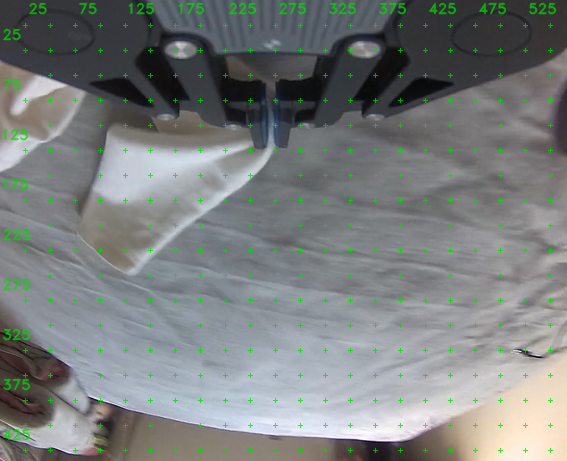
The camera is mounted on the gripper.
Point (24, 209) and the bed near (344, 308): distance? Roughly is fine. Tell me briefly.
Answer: 0.39 m or so.
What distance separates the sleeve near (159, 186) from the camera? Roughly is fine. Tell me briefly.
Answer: The depth is 0.21 m.
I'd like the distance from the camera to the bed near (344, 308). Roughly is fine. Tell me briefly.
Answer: Its depth is about 0.36 m.
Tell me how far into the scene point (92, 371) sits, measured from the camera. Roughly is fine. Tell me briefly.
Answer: Its depth is about 0.68 m.
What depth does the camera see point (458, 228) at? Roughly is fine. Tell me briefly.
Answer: Approximately 0.26 m.
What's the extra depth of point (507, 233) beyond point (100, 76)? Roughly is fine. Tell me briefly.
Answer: Point (507, 233) is farther by 0.20 m.
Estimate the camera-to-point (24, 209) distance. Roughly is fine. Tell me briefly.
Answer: Estimated at 0.26 m.
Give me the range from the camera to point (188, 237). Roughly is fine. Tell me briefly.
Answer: Approximately 0.28 m.
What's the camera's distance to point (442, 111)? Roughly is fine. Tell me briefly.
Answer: Its depth is about 0.18 m.
